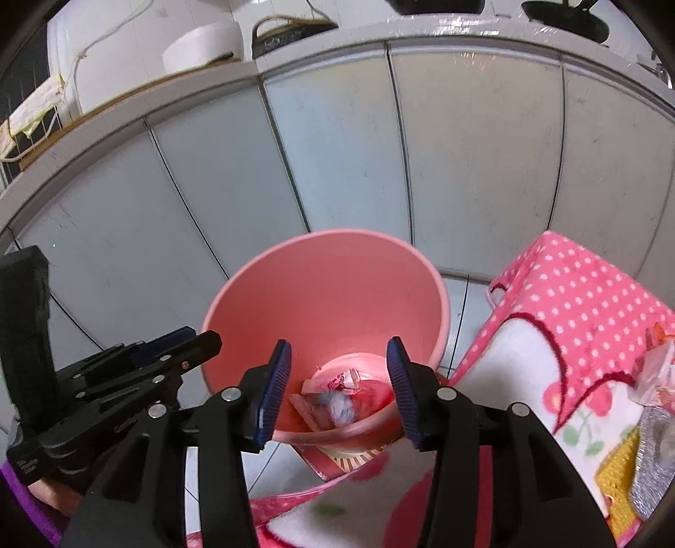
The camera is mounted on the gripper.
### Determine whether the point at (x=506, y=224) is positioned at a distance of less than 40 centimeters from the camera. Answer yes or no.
No

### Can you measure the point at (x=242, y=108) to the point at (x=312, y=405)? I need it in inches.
Estimated: 28.2 inches.

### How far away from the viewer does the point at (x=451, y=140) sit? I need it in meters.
The point at (x=451, y=140) sits about 0.500 meters away.

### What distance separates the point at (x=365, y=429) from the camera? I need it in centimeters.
13.5 centimeters, roughly.

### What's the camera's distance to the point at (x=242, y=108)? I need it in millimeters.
562 millimeters, roughly.

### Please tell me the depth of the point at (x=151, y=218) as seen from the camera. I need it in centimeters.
Roughly 43.3 centimeters.

